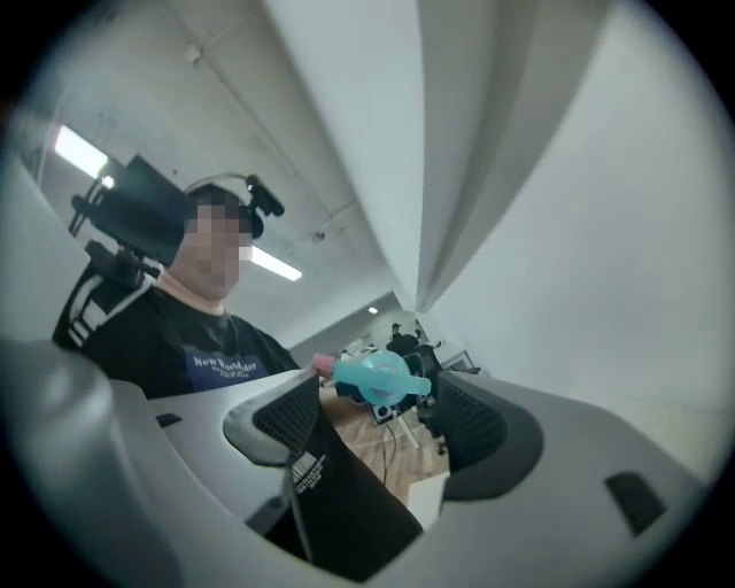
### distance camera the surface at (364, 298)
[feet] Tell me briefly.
Estimated at 12.2 feet.

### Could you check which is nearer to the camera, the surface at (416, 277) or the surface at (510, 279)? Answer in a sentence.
It's the surface at (510, 279).

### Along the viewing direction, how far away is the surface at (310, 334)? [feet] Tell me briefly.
About 12.6 feet from the camera.

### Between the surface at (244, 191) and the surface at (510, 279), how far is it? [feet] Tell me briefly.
Straight line: 8.4 feet.

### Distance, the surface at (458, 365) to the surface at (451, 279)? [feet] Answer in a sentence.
My estimate is 3.5 feet.

